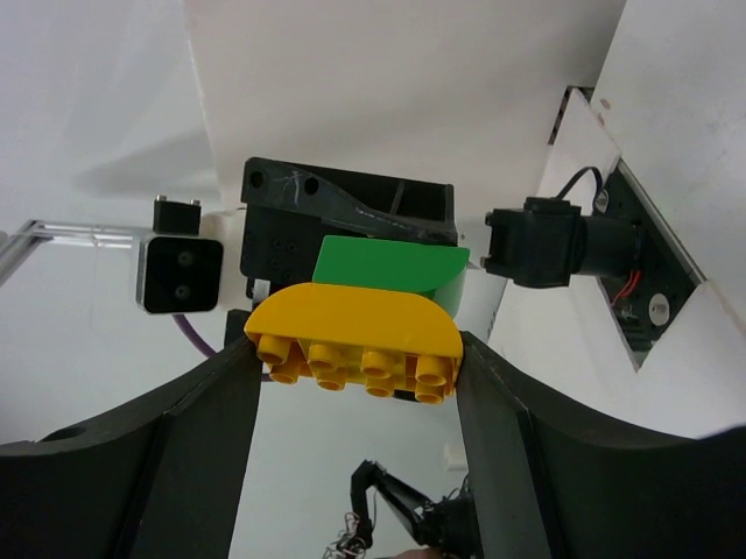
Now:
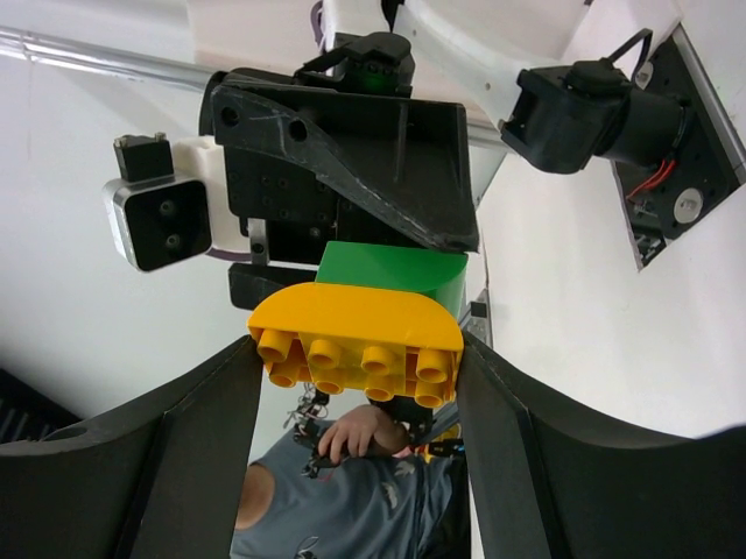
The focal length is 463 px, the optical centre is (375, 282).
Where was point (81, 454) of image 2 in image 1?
on the gripper
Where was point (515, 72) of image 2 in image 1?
[482, 217]
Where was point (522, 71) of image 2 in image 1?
[487, 213]
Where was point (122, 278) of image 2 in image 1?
hidden
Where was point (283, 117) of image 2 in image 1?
moved
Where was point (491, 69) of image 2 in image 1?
[466, 214]
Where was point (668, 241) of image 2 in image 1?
[653, 342]
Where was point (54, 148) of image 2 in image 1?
[111, 313]
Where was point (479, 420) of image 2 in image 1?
on the gripper
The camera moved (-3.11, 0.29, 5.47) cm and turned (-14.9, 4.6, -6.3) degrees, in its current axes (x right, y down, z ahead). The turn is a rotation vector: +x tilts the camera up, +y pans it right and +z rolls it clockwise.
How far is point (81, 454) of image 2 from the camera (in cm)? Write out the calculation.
Match in image 1: it moves with the camera, so can't triangulate
Estimated depth ≈ 5.8 cm
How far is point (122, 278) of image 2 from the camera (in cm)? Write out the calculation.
Match in image 1: hidden, so can't triangulate
Estimated depth ≈ 117.6 cm
